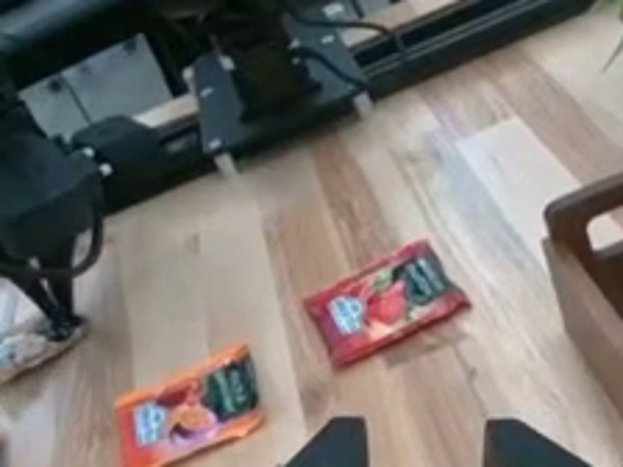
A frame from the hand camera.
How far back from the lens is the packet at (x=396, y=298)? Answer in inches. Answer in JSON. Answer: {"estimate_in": 17.9}
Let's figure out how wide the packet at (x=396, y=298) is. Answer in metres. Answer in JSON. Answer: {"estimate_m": 0.069}
